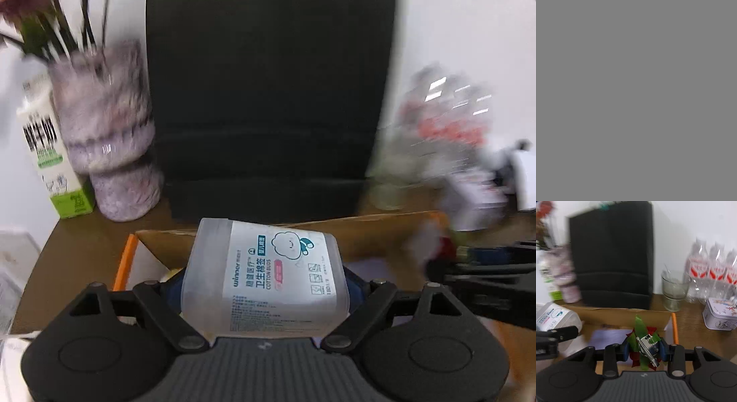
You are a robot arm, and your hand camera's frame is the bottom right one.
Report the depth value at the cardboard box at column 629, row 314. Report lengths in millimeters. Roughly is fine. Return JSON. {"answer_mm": 270}
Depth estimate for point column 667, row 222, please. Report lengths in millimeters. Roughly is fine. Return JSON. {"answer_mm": 276}
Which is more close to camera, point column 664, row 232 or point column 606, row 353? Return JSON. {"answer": "point column 606, row 353"}
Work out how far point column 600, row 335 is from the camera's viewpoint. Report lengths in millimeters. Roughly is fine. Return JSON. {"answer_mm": 284}
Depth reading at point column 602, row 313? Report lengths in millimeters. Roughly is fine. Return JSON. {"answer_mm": 288}
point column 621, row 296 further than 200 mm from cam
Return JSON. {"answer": true}
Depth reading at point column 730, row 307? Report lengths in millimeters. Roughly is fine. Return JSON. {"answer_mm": 259}
